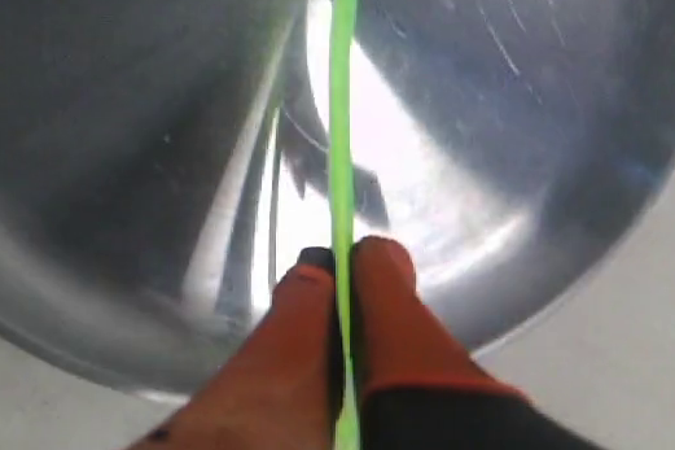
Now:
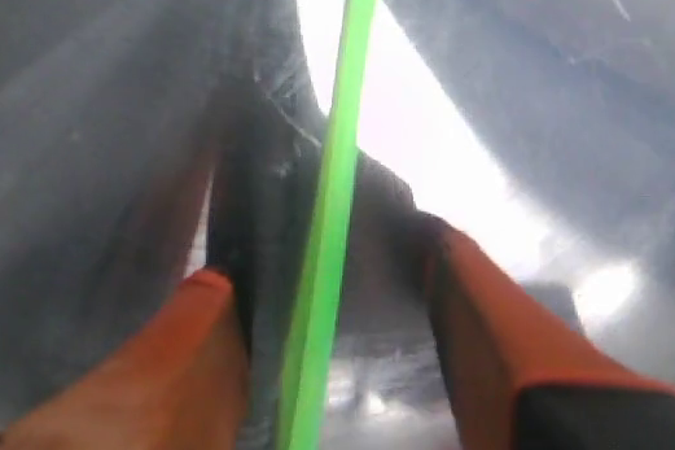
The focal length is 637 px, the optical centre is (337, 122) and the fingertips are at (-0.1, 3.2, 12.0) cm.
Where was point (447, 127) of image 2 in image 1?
[404, 135]
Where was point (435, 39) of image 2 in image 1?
[396, 83]
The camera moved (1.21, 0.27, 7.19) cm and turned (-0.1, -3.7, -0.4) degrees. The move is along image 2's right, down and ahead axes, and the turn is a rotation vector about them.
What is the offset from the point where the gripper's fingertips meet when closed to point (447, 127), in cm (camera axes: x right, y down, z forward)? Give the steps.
In image 1: (404, 135)
Lens distortion: small
Corrected for the turn = (404, 135) rotated by (0.1, 3.7, 0.4) degrees = (446, 135)
Disparity in y = 135 − 127 = 8 px, too small to triangulate
Depth ≈ 12.3 cm
Right of the camera = (x − centre x) × depth ÷ focal length = (447 − 337) × 12.3 ÷ 637 = 2.1 cm
Down from the camera = (y − centre y) × depth ÷ focal length = (127 − 122) × 12.3 ÷ 637 = 0.1 cm
Offset = (right, down, depth) − fingertips = (2.1, 0.1, 12.3) − (-0.1, 3.2, 12.0) = (2.2, -3.1, 0.3) cm
Would the fingertips close on that exact spot? no
